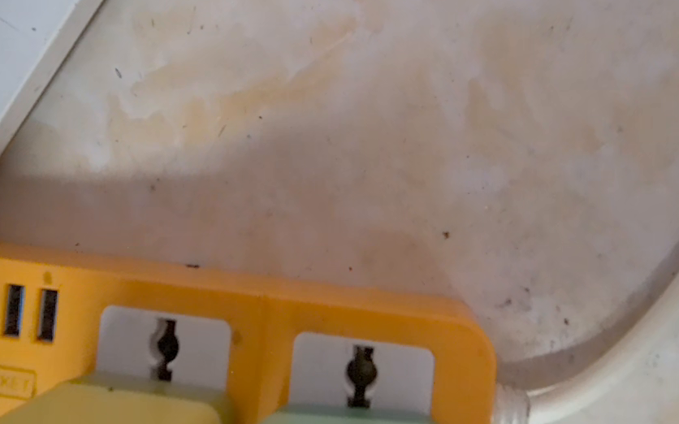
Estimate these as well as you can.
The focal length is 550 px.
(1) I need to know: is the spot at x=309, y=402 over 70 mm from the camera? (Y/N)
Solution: Y
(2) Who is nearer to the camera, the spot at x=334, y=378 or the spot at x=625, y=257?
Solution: the spot at x=334, y=378
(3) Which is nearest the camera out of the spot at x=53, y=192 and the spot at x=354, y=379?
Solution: the spot at x=354, y=379
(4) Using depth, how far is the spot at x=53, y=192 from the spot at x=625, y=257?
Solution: 174 mm
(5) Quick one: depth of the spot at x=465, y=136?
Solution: 162 mm
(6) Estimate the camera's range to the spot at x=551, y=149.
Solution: 159 mm
